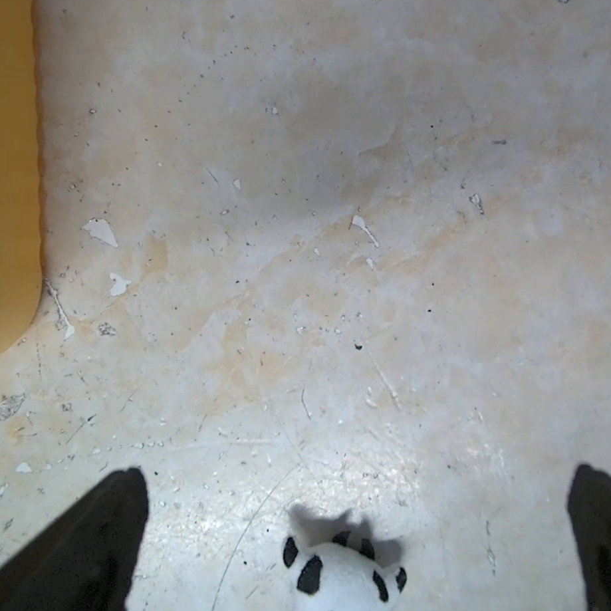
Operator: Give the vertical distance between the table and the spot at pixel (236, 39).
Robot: 0 mm.
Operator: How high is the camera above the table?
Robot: 248 mm.
